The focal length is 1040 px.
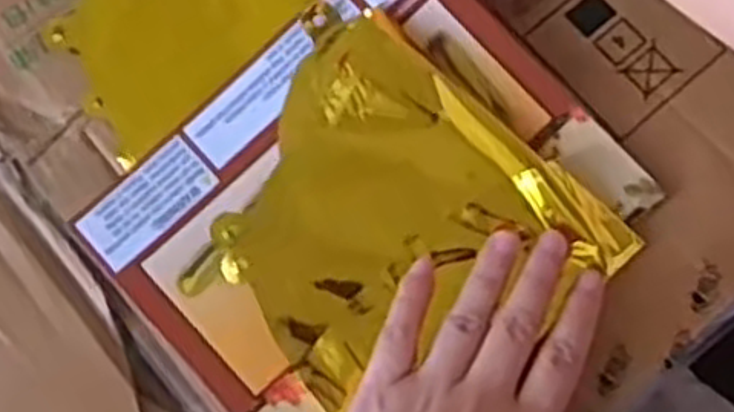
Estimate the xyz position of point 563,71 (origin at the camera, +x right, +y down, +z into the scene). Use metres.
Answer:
(0.088, -0.060, 0.458)

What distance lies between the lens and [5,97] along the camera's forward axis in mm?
471

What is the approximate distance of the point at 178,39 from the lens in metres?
0.470

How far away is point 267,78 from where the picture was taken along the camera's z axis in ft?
1.480

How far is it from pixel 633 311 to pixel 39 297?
248 millimetres

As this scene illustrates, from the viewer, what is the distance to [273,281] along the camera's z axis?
17.06 inches

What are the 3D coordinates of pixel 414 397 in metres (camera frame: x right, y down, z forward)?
(0.019, 0.073, 0.401)

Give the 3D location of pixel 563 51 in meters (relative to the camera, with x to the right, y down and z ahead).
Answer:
(0.088, -0.069, 0.460)

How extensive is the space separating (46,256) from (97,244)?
24mm

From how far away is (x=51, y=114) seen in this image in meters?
0.466

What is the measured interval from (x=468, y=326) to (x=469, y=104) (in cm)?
9.5

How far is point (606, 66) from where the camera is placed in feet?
1.499

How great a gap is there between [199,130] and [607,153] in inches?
6.89

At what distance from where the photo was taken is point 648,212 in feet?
1.432

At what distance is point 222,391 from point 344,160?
0.351 feet

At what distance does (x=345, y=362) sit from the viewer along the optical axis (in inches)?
16.73

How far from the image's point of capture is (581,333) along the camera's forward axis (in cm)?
41.4
